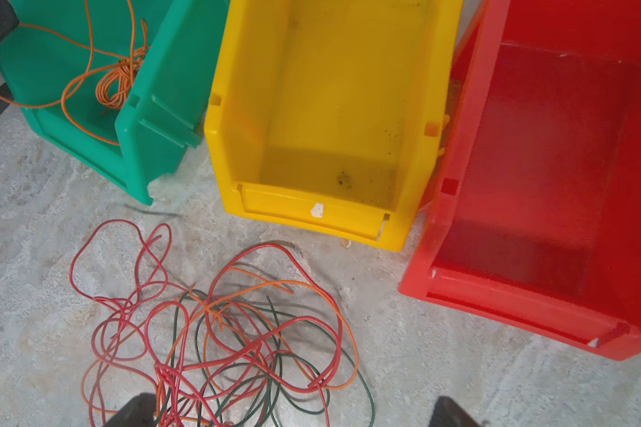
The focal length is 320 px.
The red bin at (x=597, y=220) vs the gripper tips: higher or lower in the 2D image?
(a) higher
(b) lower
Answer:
(a)
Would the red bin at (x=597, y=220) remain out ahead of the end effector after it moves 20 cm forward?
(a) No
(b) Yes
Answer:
(a)
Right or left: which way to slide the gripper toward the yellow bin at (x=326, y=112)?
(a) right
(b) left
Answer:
(a)
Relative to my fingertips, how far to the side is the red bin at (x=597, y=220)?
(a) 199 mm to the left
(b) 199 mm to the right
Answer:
(b)
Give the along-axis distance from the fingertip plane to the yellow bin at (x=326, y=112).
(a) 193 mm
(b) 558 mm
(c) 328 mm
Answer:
(a)
